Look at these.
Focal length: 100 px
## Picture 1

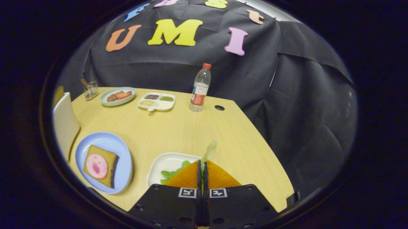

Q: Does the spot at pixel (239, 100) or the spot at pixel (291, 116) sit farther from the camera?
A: Of the spot at pixel (239, 100) and the spot at pixel (291, 116), the one farther from the camera is the spot at pixel (239, 100).
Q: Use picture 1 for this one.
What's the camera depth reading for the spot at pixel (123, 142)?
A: The spot at pixel (123, 142) has a depth from the camera of 17.9 centimetres.
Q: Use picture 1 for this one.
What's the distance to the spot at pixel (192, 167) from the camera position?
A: Measured from the camera, the spot at pixel (192, 167) is 11.7 centimetres away.
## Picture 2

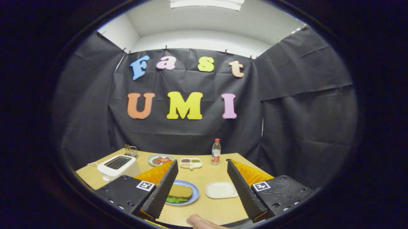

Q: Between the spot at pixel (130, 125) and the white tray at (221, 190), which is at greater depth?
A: Between the spot at pixel (130, 125) and the white tray at (221, 190), the object deeper in the scene is the spot at pixel (130, 125).
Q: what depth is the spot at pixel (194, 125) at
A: The camera is separated from the spot at pixel (194, 125) by 101.5 centimetres.
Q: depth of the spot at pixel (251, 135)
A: The spot at pixel (251, 135) is at a depth of 108.5 centimetres.
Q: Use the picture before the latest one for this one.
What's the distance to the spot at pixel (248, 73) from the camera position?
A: In camera coordinates, the spot at pixel (248, 73) has a depth of 72.2 centimetres.
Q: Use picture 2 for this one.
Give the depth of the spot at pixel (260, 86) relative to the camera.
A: The distance between the lens and the spot at pixel (260, 86) is 112.3 centimetres.
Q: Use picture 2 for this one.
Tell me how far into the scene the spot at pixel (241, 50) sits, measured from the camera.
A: The distance from the camera to the spot at pixel (241, 50) is 117.0 centimetres.
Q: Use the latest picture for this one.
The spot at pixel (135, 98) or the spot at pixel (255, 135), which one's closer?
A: Of the spot at pixel (255, 135) and the spot at pixel (135, 98), the shallower in depth is the spot at pixel (135, 98).
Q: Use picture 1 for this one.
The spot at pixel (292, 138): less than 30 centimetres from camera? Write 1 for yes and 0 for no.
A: 0
